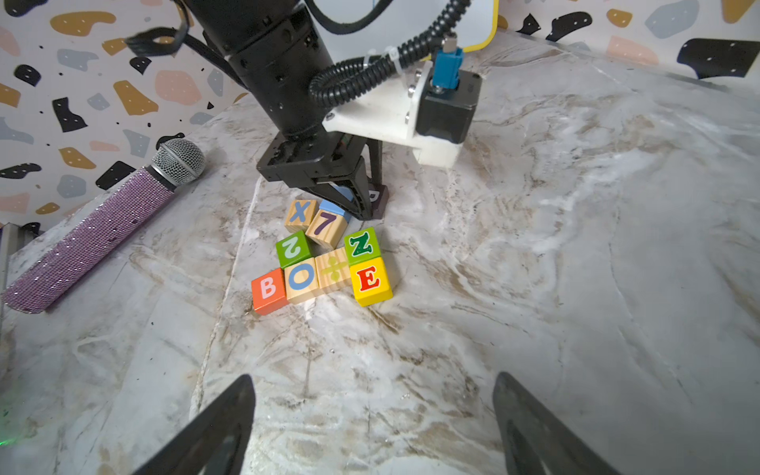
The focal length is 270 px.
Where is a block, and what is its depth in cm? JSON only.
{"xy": [370, 282], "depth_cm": 21.2}
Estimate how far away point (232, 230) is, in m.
0.298
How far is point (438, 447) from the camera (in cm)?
16.8
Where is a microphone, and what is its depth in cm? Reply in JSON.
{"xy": [128, 208], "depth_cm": 30.8}
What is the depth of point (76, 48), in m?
0.356
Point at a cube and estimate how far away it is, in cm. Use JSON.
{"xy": [302, 281], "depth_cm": 23.1}
